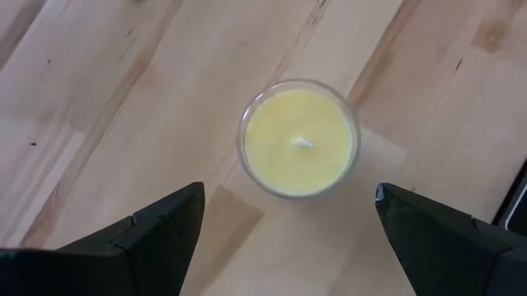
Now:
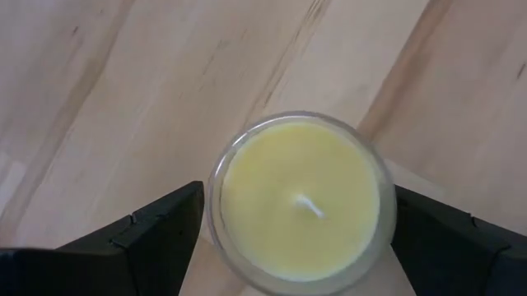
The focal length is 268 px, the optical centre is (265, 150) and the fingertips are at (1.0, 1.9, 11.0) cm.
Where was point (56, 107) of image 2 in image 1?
[111, 89]
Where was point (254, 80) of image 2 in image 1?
[265, 71]
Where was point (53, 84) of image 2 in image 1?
[110, 72]
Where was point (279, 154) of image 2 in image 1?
[286, 110]
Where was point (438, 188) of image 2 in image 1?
[401, 149]
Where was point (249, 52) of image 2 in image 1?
[261, 50]
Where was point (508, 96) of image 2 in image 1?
[449, 84]
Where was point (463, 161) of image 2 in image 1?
[418, 130]
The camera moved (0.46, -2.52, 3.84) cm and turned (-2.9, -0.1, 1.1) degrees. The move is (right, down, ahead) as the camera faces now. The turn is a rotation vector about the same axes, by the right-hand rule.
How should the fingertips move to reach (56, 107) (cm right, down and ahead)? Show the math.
In image 1: (111, 89)
Lens distortion: small
Corrected for the turn = (111, 89) rotated by (2.9, 0.1, -1.1) degrees = (108, 78)
Shift in x = 108 - 56 = 52 px
Pixels from centre = 108 - 265 = -157 px
Depth = (focal length · move right - pixels from centre · move ahead) / shift = (268 · 0.46 - (-157) · 3.84) / 52 = (123.28 - (-602.88)) / 52 = 726.16 / 52 = 14.0 cm
Right of the camera ≈ -11.1 cm
Down from the camera ≈ -2.3 cm
Offset = (right, down, depth) - fingertips = (-11.1, -2.3, 14.0) - (1.0, 1.9, 11.0) = (-12.1, -4.2, 3.0) cm
Would closing now pinch that exact spot? no
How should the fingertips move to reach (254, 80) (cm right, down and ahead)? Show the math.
In image 1: (265, 71)
Lens distortion: small
Corrected for the turn = (265, 71) rotated by (2.9, 0.1, -1.1) degrees = (264, 56)
Shift in y = 56 - 80 = -24 px
Pixels from centre = 56 - 150 = -94 px
Depth = (focal length · move down - pixels from centre · move ahead) / shift = (268 · (-2.52) - (-94) · 3.84) / (-24) = (-675.36 - (-360.96)) / (-24) = -314.4 / (-24) = 13.1 cm
Right of the camera = (x - centre x) · depth / focal length = (254 - 265) · 13.1 / 268 = -0.5 cm
Down from the camera = (y - centre y) · depth / focal length = (80 - 150) · 13.1 / 268 = -3.4 cm
Offset = (right, down, depth) - fingertips = (-0.5, -3.4, 13.1) - (1.0, 1.9, 11.0) = (-1.5, -5.3, 2.1) cm
Would closing now pinch that exact spot? no
